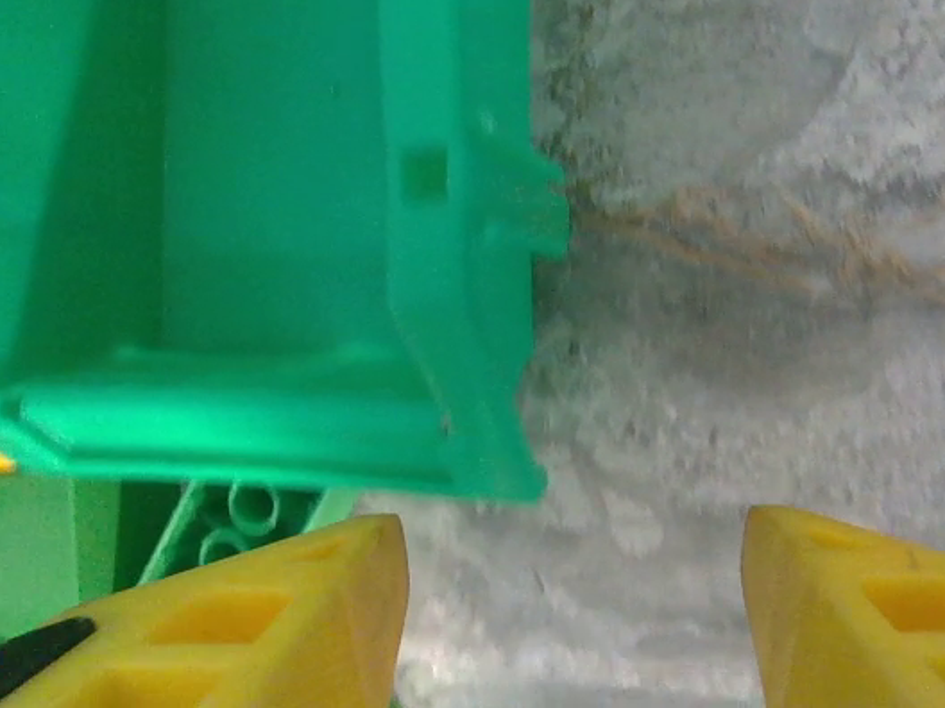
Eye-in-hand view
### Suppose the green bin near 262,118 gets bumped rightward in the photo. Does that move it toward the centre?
Yes

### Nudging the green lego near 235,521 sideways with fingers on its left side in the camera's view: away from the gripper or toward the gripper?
Toward the gripper

